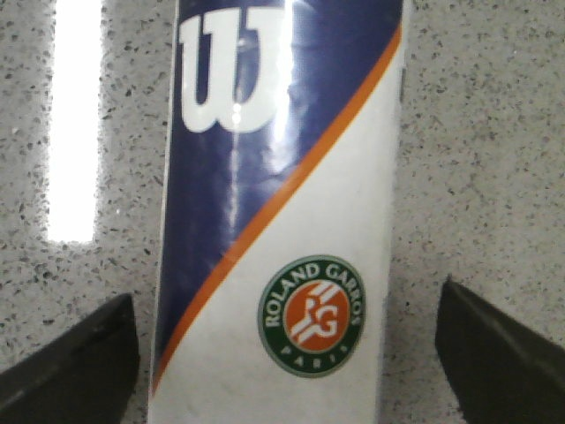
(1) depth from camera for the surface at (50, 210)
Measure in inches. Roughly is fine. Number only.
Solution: 6
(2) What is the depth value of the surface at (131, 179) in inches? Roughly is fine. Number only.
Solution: 7
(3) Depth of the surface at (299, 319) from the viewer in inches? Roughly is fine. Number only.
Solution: 4
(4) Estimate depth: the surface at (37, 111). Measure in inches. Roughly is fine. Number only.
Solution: 6
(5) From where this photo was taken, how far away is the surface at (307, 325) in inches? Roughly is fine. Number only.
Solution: 4
